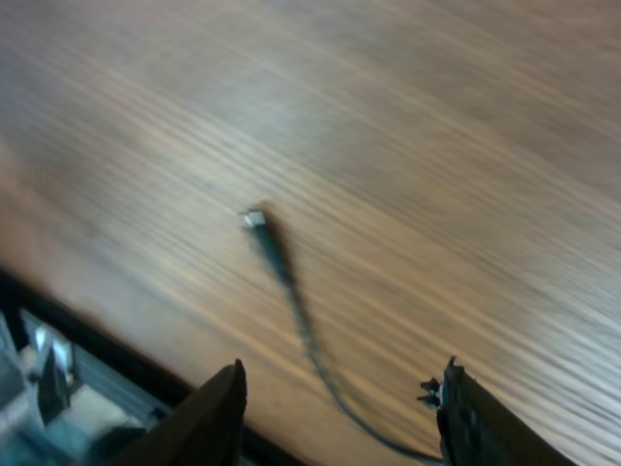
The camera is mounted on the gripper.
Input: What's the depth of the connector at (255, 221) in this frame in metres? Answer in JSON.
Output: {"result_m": 0.185}
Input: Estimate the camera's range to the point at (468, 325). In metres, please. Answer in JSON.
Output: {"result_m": 0.162}
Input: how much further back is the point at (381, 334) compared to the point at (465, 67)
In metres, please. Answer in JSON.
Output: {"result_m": 0.074}
